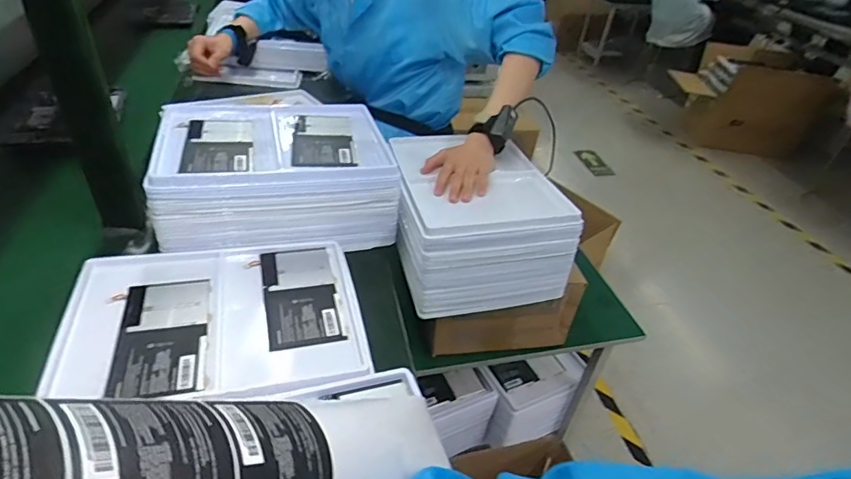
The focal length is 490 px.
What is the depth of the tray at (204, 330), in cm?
58.8
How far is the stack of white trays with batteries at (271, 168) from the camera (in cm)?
75.9
